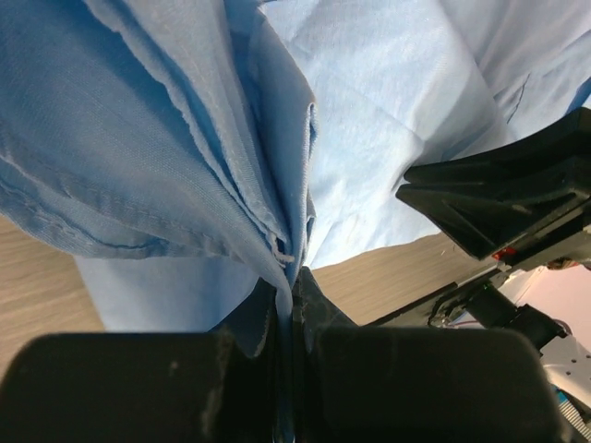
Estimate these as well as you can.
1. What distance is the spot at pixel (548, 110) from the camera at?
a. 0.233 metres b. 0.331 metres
b.
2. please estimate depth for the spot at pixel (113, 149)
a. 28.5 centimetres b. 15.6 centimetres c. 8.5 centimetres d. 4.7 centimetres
b.
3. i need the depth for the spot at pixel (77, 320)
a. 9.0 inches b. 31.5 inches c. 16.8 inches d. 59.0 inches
a.
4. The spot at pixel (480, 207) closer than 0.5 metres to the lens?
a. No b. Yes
b.
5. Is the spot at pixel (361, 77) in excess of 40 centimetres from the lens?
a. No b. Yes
a.
